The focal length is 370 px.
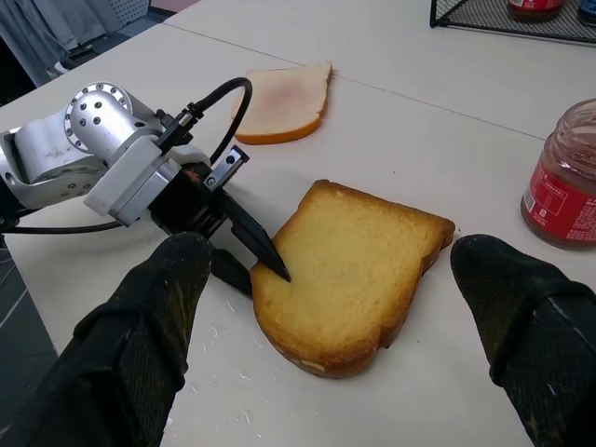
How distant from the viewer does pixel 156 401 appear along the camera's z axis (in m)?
0.07

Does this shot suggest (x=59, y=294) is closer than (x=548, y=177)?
No

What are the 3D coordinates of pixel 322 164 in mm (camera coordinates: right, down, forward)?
(26, -57, 341)

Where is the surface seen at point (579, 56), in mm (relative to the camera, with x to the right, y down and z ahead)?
(289, -173, 370)

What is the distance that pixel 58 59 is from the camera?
1222mm

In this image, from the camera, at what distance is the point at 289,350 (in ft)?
0.73

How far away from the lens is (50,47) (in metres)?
1.19

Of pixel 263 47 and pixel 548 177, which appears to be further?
pixel 263 47

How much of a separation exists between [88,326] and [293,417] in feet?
0.58

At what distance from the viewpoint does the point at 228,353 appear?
243 mm

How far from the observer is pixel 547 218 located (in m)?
0.23

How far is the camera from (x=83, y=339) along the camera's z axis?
0.208 feet

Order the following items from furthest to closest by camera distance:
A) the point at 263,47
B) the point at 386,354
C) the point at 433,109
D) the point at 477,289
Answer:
the point at 263,47
the point at 433,109
the point at 386,354
the point at 477,289

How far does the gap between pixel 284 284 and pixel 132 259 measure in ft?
0.49

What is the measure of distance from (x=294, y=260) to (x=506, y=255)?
0.595ft

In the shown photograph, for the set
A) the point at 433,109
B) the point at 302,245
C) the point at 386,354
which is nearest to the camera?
the point at 386,354

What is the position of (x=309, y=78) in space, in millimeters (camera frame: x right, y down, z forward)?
(17, -168, 419)

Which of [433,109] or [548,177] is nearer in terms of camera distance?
[548,177]

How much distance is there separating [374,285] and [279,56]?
0.38 m

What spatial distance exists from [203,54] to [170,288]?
55.0 cm

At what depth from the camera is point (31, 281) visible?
0.32 metres

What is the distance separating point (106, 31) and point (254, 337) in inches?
54.44

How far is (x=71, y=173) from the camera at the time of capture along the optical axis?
0.26 meters
